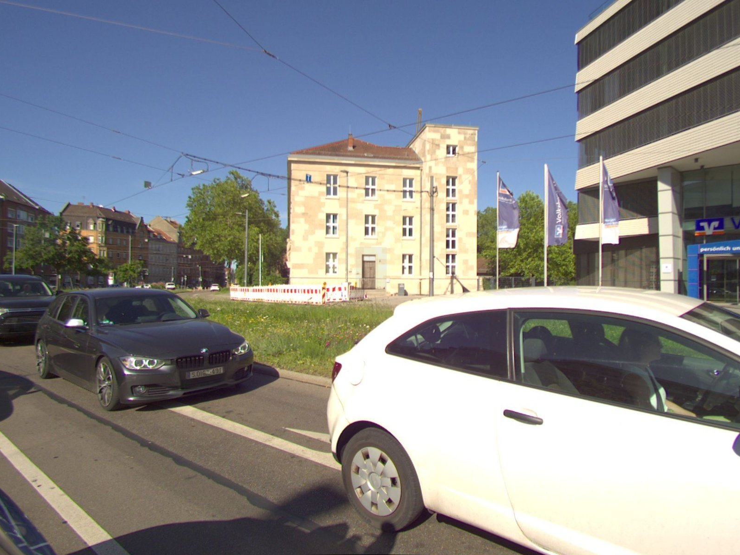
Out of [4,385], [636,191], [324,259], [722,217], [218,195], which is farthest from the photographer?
[218,195]

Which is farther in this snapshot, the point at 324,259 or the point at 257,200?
the point at 257,200

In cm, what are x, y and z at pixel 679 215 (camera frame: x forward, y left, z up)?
(2927, -1957, 383)

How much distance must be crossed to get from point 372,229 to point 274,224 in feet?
92.8

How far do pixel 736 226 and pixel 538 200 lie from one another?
42242 mm

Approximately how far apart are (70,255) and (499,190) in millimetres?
71175

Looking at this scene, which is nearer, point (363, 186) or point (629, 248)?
point (629, 248)

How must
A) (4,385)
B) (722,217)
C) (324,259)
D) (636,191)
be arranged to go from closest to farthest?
(4,385)
(722,217)
(636,191)
(324,259)

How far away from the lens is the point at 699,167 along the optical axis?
28.6 m

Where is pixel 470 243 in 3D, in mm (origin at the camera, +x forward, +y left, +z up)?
(42901, -9282, 3029)

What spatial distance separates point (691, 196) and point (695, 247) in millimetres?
4269

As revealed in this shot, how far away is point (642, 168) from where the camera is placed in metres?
29.0

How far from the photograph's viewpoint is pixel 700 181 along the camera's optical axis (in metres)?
29.1

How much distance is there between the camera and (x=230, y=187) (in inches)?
2581

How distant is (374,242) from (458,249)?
25.3 ft

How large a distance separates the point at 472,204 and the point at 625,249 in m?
13.8

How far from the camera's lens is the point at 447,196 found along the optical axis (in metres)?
49.9

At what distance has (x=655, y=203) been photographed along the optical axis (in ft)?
101

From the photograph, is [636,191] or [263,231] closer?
[636,191]

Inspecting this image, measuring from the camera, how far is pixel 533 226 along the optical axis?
223 ft

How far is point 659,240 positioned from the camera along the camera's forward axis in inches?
1223

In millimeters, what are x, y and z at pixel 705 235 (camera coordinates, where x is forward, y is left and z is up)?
(28739, -20796, 2546)

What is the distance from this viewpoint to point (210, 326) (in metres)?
6.29
